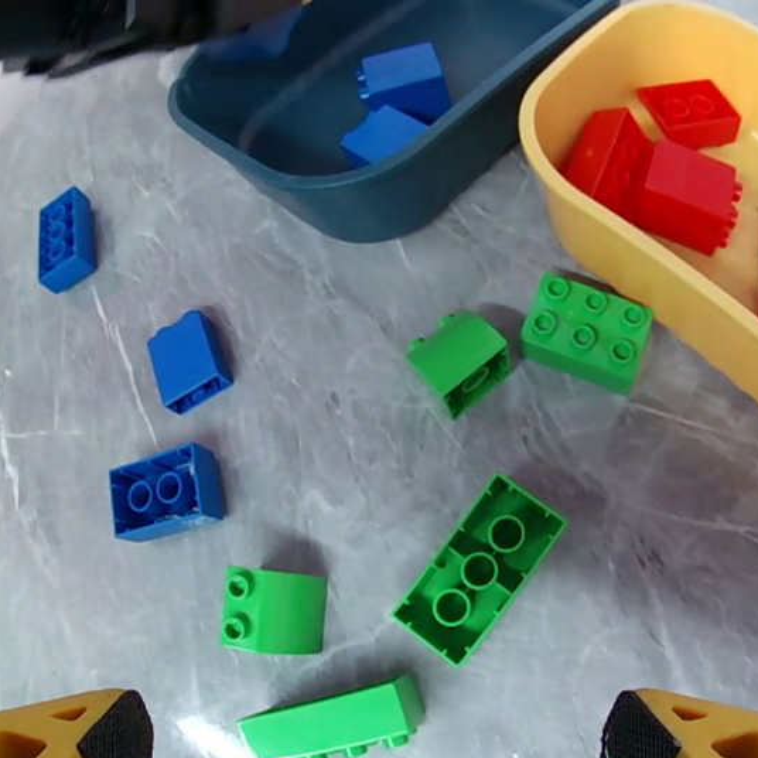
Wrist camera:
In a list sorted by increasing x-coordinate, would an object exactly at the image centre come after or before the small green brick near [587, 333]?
Before

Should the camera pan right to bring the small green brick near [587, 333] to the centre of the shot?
Yes

